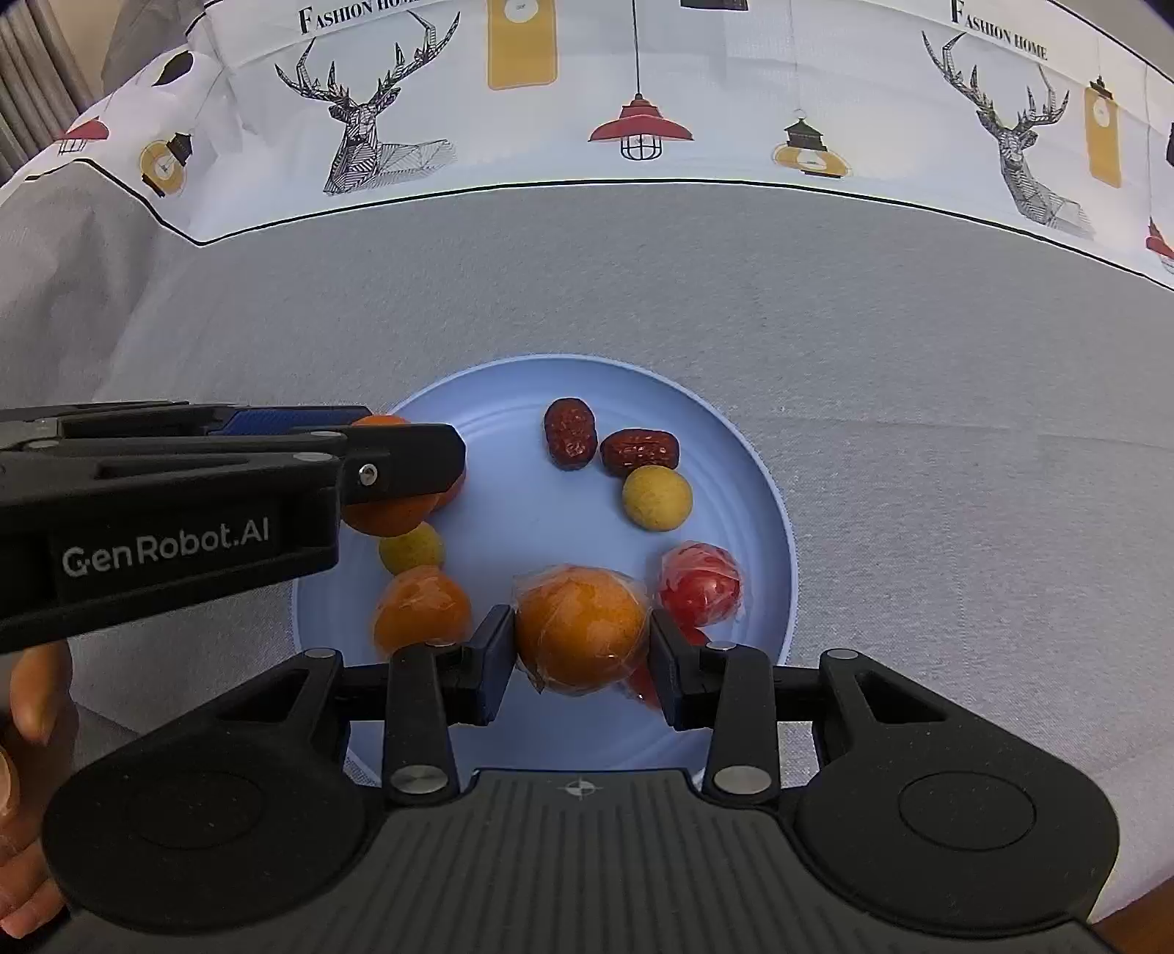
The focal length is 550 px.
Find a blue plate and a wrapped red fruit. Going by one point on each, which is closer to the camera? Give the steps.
Blue plate: at (757, 472), depth ~ 21.1 cm
Wrapped red fruit: at (700, 583), depth ~ 18.4 cm
Compare the depths: 18.4 < 21.1
Closer to the camera: wrapped red fruit
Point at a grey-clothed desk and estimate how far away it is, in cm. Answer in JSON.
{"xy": [916, 382], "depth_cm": 25.5}
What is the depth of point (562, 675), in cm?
11.9
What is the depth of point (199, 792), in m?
0.045
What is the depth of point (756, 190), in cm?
34.0
